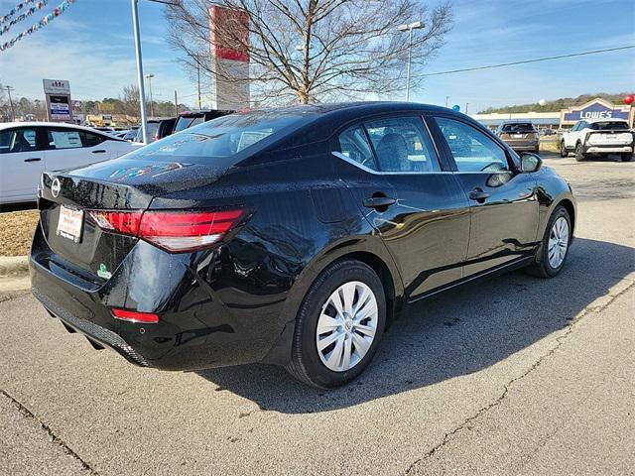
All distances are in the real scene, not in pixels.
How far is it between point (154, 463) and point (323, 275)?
1179mm

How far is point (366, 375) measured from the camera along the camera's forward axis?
2.93 m

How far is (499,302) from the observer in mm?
4094

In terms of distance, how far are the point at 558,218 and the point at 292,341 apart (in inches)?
130

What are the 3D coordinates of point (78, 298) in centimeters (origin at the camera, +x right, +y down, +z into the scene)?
(-116, 30, 235)

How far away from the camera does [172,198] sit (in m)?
2.12

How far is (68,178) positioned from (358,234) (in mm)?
1547

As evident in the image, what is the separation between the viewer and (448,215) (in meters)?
3.24

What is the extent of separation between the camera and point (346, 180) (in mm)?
2684

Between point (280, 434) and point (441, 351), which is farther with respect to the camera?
point (441, 351)

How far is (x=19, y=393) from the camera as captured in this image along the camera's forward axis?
8.92 feet

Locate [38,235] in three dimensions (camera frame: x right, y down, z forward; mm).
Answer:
(-1682, -15, 2916)

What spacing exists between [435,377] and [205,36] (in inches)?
415

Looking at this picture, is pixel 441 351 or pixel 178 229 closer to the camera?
pixel 178 229

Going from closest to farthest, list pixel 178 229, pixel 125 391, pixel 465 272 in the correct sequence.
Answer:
pixel 178 229 → pixel 125 391 → pixel 465 272

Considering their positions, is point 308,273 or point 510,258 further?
point 510,258

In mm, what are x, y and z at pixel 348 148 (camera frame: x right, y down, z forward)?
(183, -527, 2842)

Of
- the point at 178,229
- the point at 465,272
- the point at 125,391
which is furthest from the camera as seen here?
the point at 465,272

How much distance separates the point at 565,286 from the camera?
4.52 m

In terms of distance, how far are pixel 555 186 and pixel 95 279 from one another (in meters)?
3.98

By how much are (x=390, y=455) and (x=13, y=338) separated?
277cm

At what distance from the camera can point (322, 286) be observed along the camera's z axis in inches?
99.6

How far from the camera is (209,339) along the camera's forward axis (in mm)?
2232
